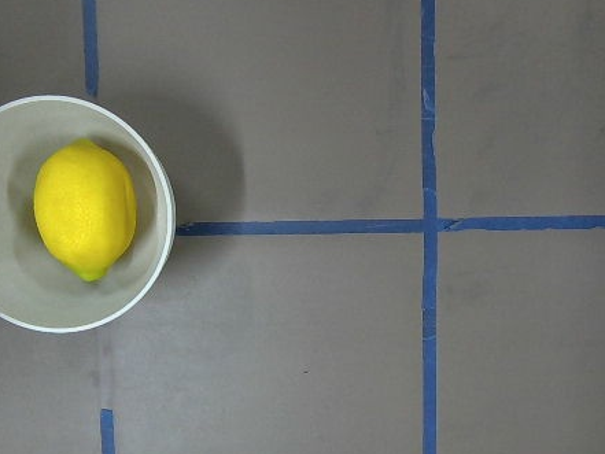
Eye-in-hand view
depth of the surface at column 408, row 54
45.8 cm
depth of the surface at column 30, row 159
47.0 cm
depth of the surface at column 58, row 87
48.6 cm
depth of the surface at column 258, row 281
47.8 cm
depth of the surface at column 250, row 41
46.8 cm
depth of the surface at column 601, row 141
44.8 cm
